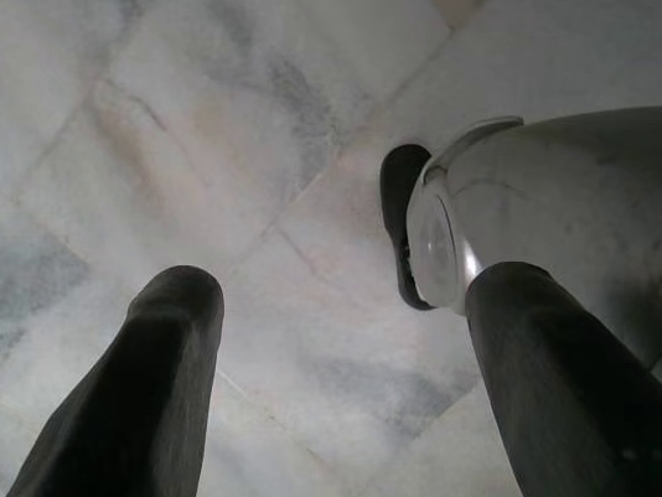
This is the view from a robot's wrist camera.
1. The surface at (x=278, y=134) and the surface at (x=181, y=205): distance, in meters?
0.142 meters.
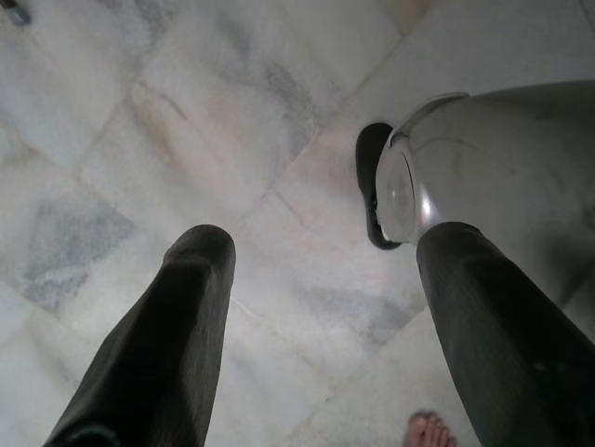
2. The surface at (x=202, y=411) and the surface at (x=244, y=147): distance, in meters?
0.534 meters.
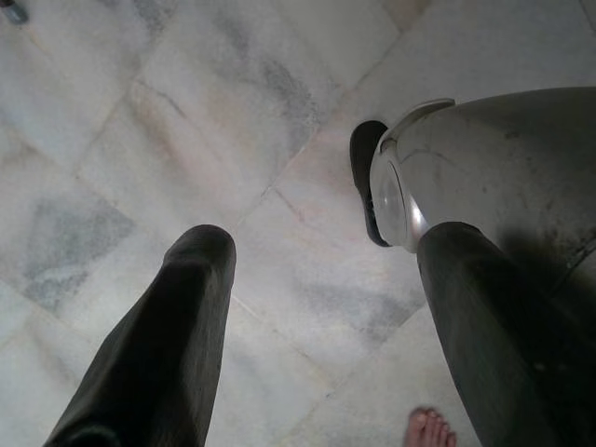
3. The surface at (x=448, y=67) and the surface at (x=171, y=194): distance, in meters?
0.460 meters.
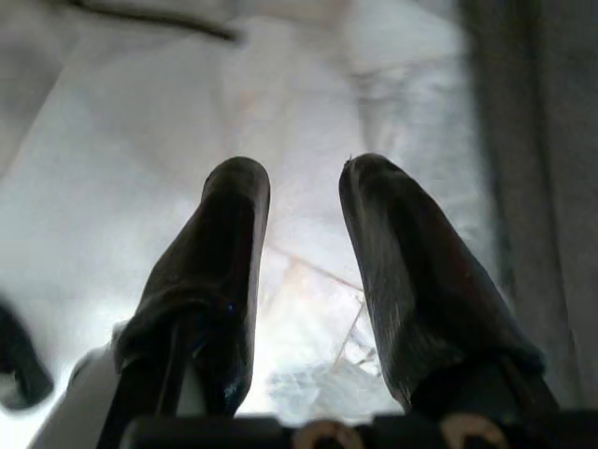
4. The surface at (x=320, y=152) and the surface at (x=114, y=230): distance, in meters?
0.397 meters.
